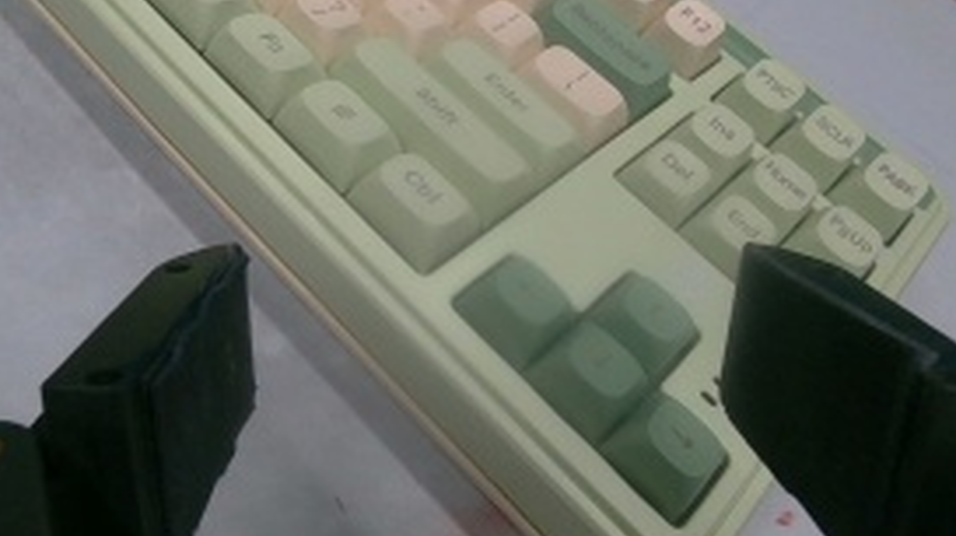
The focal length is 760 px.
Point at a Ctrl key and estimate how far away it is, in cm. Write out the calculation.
Location: (407, 201)
Edge pixels: (377, 170), (453, 247)
Size in the image = sqrt((453 - 377)^2 + (247 - 170)^2) = 108 px
Real size ≈ 2.1 cm
Distance = focal length * real size / size in the image = 760 * 2.1 / 108 = 14.8 cm
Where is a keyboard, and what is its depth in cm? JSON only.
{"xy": [488, 131], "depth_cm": 16.4}
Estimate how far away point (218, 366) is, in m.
0.088
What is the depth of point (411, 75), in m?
0.167
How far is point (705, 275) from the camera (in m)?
0.167
